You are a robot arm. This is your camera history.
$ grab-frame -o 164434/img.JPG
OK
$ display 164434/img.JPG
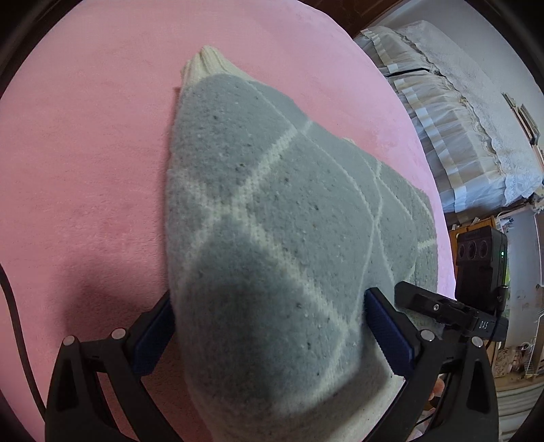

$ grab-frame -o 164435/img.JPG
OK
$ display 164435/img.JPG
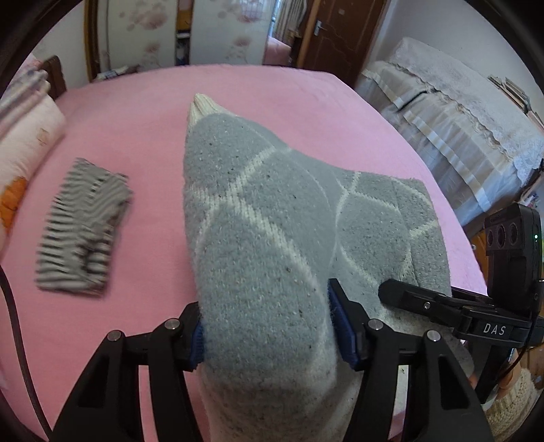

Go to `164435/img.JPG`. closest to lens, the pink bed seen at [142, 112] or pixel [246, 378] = pixel [246, 378]
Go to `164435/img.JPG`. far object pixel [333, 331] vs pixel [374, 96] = pixel [374, 96]
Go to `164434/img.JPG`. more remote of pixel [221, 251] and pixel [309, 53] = pixel [309, 53]
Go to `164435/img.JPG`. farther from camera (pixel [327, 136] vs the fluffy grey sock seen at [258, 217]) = pixel [327, 136]
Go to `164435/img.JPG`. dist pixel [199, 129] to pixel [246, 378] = 5.6 inches
